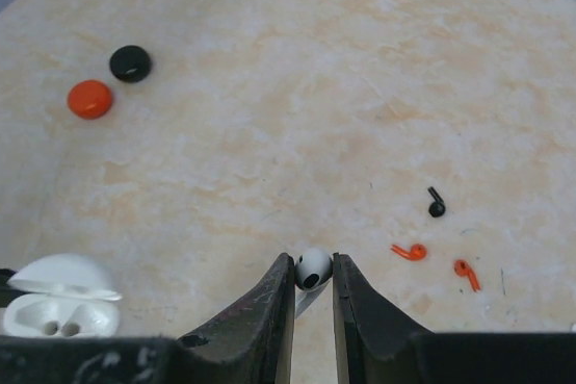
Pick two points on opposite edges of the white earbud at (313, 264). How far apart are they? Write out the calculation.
Actual span ≈ 1.4 cm
Edge pixels: (313, 248), (313, 289)
Span in pixels = 289 − 248 = 41 px
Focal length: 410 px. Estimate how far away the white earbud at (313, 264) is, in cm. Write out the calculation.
Depth = focal length × actual span ÷ span in pixels = 410 × 1.4 ÷ 41 = 14.0 cm
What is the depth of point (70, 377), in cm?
3.1
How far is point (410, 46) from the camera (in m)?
0.48
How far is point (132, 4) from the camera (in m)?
0.55
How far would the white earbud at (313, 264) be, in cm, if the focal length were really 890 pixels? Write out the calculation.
Depth = focal length × actual span ÷ span in pixels = 890 × 1.4 ÷ 41 = 30.4 cm
